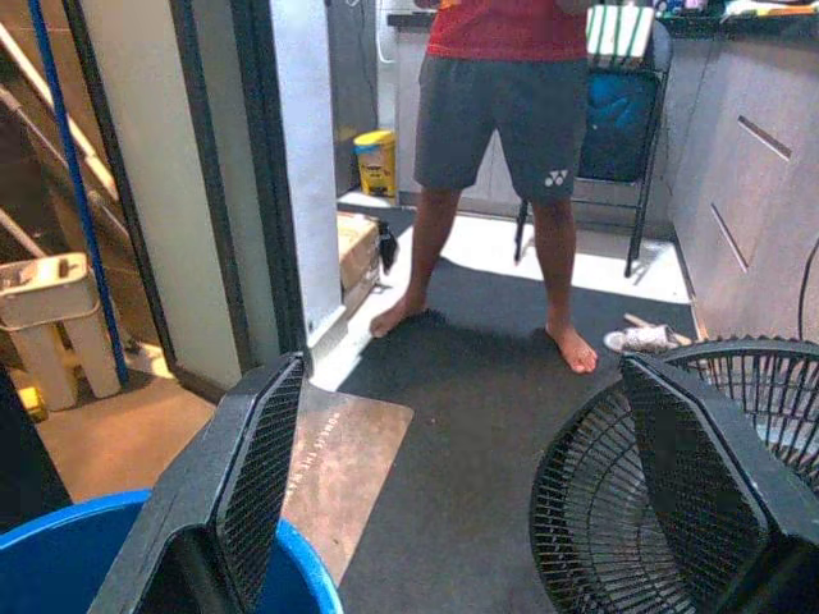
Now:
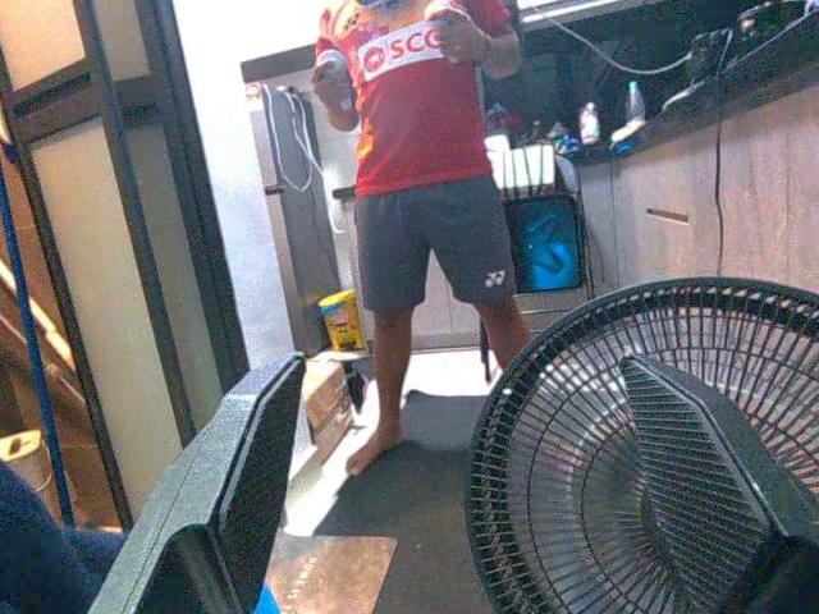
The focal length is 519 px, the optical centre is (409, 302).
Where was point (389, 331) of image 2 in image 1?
[436, 207]
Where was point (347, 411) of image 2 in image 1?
[375, 269]
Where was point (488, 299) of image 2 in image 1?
[544, 199]
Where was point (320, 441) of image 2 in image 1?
[349, 301]
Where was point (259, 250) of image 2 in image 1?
[313, 103]
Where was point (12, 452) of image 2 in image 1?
[61, 275]
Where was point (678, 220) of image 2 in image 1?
[777, 150]
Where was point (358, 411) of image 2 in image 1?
[386, 271]
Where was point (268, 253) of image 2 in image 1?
[322, 107]
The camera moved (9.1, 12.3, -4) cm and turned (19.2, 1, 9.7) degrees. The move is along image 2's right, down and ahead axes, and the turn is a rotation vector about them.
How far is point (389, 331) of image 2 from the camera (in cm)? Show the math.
Same point in image 1: (436, 207)
Lens distortion: small
With the camera's turn undone = (436, 207) rotated by (-19.2, -1, -9.7) degrees = (425, 379)
Parallax in y = 379 - 331 = 48 px
Pixels from centre = 379 - 302 = 77 px
Depth = (focal length * move down - pixels from centre * move ahead) / parallax = (519 * 12.3 - 77 * (-4)) / 48 = (6383.7 - (-308)) / 48 = 6691.7 / 48 = 139.4 cm
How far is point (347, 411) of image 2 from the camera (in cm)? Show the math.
Same point in image 1: (375, 269)
Lens distortion: small
With the camera's turn undone = (375, 269) rotated by (-19.2, -1, -9.7) degrees = (374, 453)
Parallax in y = 453 - 411 = 42 px
Pixels from centre = 453 - 302 = 151 px
Depth = (focal length * move down - pixels from centre * move ahead) / parallax = (519 * 12.3 - 151 * (-4)) / 42 = (6383.7 - (-604)) / 42 = 6987.7 / 42 = 166.4 cm
